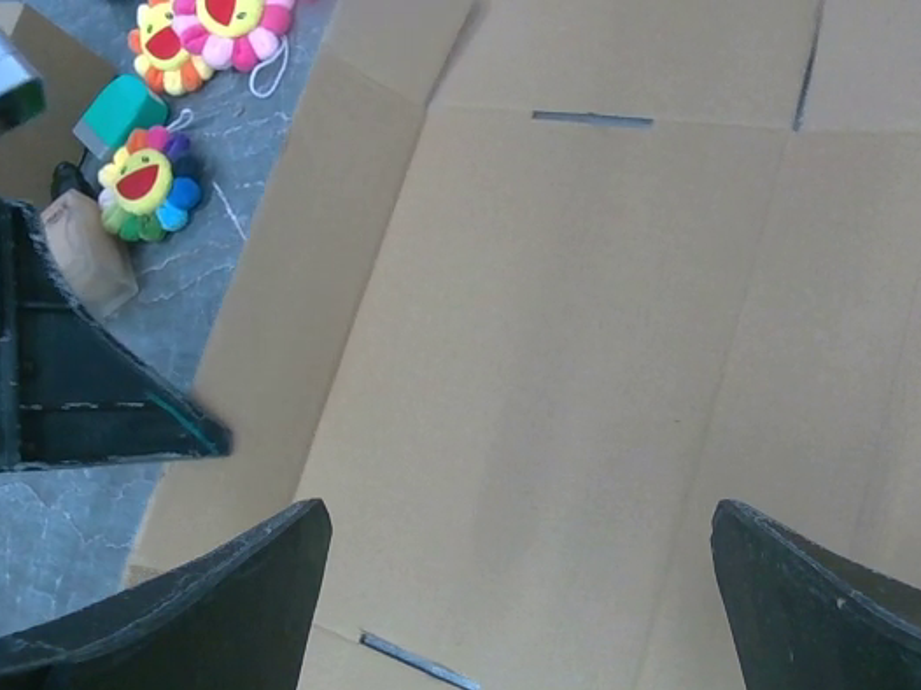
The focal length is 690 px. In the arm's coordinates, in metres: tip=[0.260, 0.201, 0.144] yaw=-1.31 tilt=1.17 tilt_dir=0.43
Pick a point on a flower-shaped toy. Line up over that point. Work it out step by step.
Flower-shaped toy: pixel (151, 193)
Spot straight below the gripper: (641, 559)
Offset right in the image ≈ -0.270 m
Offset up in the image ≈ 0.215 m
Image right, in the arm's axes = (cos(yaw), sin(yaw)) = (cos(-1.31), sin(-1.31)) = (0.258, -0.966)
Image up, in the arm's axes = (-sin(yaw), cos(yaw)) = (0.966, 0.258)
Move = offset right × image right + offset up × image up = -0.270 × (0.258, -0.966) + 0.215 × (0.966, 0.258) = (0.138, 0.316) m
Goal = tip + move = (0.260, 0.201) + (0.138, 0.316) = (0.398, 0.517) m
Distance to move = √(0.138² + 0.316²) = 0.345 m
Lined up before the move (within 0.02 m)? 0.345 ≥ 0.02, so no
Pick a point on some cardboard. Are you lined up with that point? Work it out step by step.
Cardboard: pixel (559, 298)
Spot straight below the gripper: (641, 559)
Offset right in the image ≈ -0.030 m
Offset up in the image ≈ 0.114 m
Image right, in the arm's axes = (cos(yaw), sin(yaw)) = (cos(-1.31), sin(-1.31)) = (0.258, -0.966)
Image up, in the arm's axes = (-sin(yaw), cos(yaw)) = (0.966, 0.258)
Move = offset right × image right + offset up × image up = -0.030 × (0.258, -0.966) + 0.114 × (0.966, 0.258) = (0.102, 0.058) m
Goal = tip + move = (0.260, 0.201) + (0.102, 0.058) = (0.362, 0.259) m
Distance to move = √(0.102² + 0.058²) = 0.117 m
Lined up (within 0.02 m)? 0.117 ≥ 0.02, so no
